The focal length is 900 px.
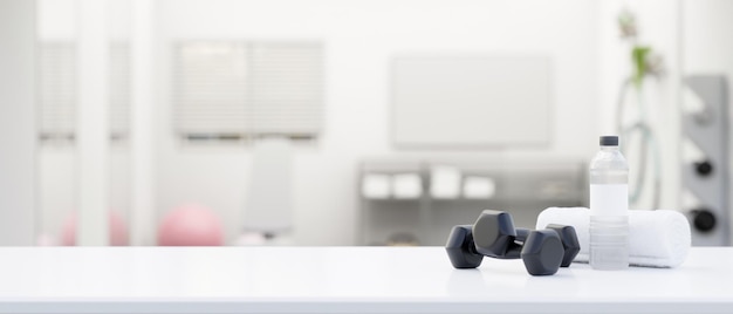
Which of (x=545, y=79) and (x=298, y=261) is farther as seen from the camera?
(x=545, y=79)

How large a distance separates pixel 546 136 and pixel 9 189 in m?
4.90

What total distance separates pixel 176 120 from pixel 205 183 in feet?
1.82

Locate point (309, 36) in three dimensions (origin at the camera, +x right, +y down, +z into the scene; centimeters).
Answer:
(-45, -96, 721)

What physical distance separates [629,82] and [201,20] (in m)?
3.33

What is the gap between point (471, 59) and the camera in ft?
23.6

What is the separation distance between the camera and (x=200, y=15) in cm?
722

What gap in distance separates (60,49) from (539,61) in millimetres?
4191

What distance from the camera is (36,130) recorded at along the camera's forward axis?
322 centimetres

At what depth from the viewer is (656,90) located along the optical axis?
5824mm

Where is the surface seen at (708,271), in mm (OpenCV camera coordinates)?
(484, 161, 1277)

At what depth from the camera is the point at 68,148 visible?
14.2 ft

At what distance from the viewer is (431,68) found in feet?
23.6

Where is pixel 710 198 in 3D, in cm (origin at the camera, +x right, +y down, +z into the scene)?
(184, 22, 484)

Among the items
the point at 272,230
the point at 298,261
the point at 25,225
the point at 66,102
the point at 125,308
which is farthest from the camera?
the point at 272,230

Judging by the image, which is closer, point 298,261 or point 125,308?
point 125,308

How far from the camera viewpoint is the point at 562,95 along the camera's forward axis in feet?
23.7

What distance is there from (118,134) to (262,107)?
182cm

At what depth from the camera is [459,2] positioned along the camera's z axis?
23.7ft

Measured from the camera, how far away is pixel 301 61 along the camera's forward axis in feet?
23.6

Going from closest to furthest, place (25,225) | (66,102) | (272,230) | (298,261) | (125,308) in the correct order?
1. (125,308)
2. (298,261)
3. (25,225)
4. (66,102)
5. (272,230)

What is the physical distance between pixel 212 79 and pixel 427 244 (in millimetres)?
2162
